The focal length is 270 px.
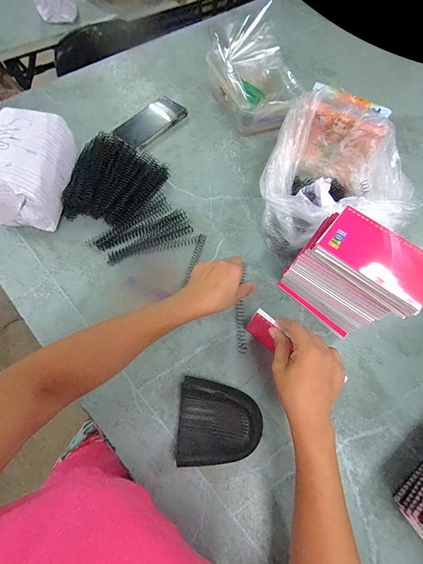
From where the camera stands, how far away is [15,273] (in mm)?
446

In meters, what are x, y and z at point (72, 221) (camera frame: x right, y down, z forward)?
(-0.245, -0.108, 0.473)

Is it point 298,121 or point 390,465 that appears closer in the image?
point 390,465

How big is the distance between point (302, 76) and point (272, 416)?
808mm

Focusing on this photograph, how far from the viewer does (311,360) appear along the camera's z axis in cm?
28.6

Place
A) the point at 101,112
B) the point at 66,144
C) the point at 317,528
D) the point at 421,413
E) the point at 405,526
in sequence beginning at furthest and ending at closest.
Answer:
the point at 101,112 > the point at 66,144 > the point at 421,413 > the point at 405,526 > the point at 317,528

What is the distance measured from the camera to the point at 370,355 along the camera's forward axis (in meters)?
0.411

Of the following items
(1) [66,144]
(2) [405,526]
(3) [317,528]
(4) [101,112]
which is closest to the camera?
(3) [317,528]

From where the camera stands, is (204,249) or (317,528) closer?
(317,528)

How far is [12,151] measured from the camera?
39.7 centimetres

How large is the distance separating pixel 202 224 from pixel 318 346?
29.4cm

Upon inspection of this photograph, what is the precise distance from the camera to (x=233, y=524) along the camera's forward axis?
0.328 meters

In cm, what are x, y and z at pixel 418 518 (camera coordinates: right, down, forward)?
(22.9, 26.1, 30.3)

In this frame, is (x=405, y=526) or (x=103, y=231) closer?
(x=405, y=526)

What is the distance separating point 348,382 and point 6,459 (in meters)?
0.414

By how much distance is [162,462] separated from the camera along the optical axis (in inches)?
13.73

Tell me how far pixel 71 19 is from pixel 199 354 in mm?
1361

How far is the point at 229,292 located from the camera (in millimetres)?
377

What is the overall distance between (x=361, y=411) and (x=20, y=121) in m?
0.682

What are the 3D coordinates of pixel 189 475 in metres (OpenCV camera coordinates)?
(-0.027, 0.242, 0.345)

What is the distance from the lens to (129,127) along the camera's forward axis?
23.03 inches

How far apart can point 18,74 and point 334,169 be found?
4.166 ft

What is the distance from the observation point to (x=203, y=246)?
47.0 cm
